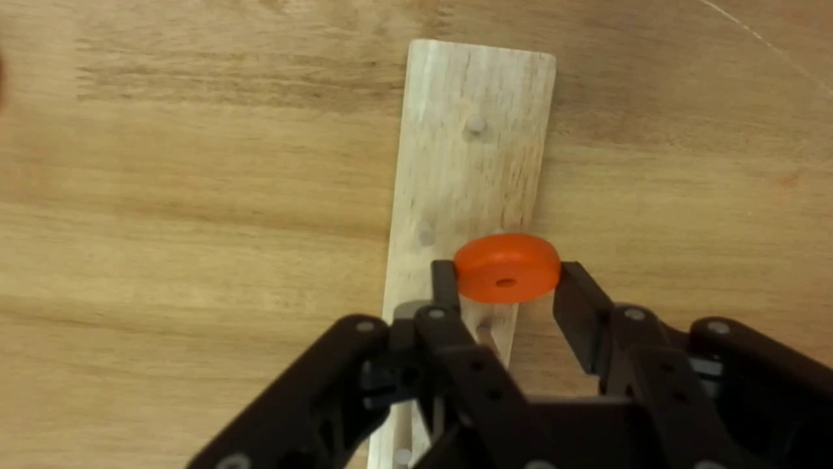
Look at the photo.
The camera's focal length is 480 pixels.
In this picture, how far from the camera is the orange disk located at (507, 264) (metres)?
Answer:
It's about 0.154 m away.
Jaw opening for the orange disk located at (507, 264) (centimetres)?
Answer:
It measures about 3.4 cm.
